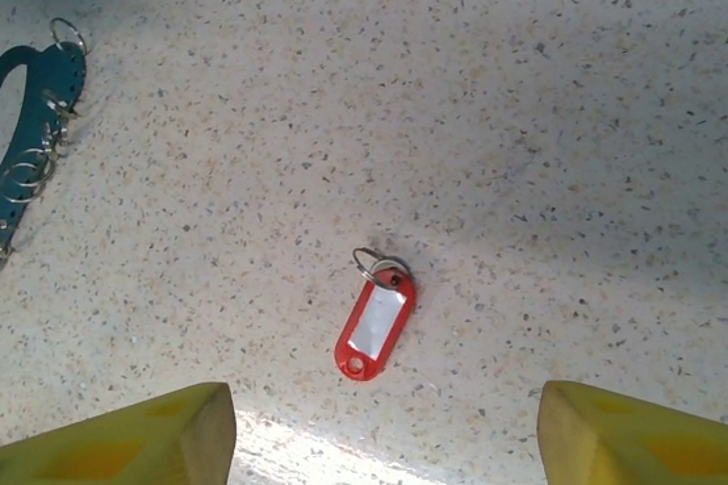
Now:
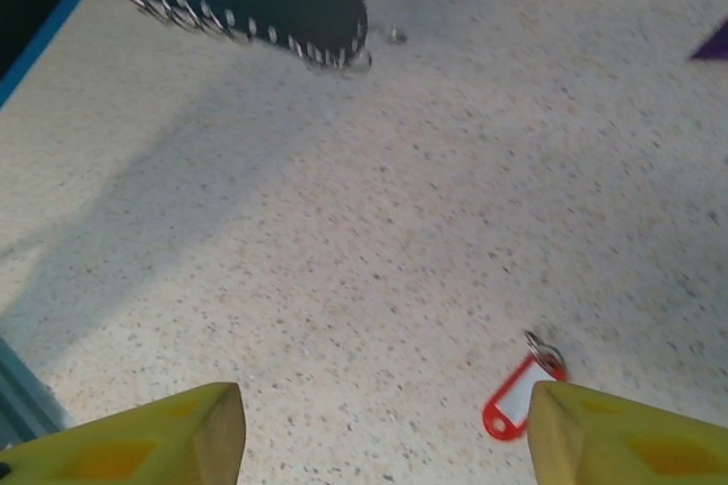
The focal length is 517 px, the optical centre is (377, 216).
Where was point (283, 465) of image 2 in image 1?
hidden
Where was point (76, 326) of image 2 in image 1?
out of view
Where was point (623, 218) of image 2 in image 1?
[442, 79]
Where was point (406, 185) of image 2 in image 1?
[192, 106]
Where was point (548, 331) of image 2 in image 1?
[387, 241]
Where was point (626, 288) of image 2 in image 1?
[461, 164]
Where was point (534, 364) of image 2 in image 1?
[375, 287]
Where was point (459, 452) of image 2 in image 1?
[323, 405]
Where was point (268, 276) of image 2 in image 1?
[68, 262]
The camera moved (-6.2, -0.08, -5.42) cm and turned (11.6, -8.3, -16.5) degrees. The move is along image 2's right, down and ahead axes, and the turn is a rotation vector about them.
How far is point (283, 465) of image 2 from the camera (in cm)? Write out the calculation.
In image 1: hidden, so can't triangulate
Estimated depth ≈ 29.0 cm
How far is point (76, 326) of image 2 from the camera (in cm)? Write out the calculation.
In image 1: out of view, so can't triangulate
Estimated depth ≈ 40.4 cm
